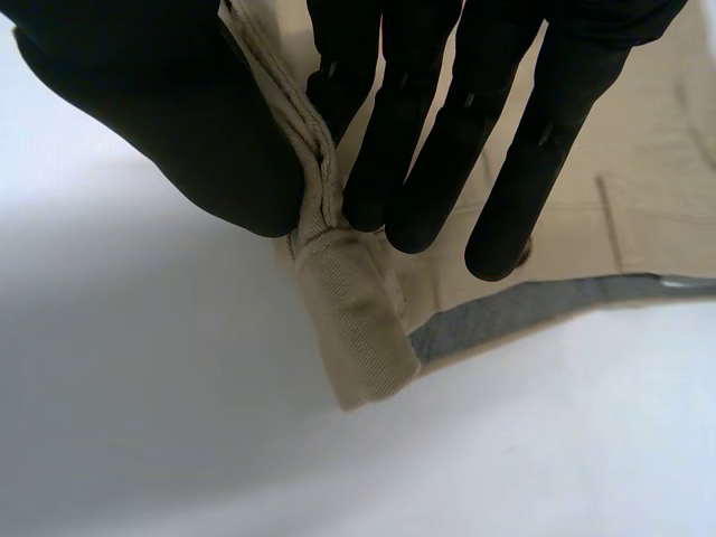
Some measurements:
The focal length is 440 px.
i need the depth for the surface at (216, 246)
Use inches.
Roughly 6.3 in.
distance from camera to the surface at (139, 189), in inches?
The camera is 6.2 in from the surface at (139, 189).
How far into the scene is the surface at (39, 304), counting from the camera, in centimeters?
About 14.6 cm.
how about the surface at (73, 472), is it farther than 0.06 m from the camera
Yes.
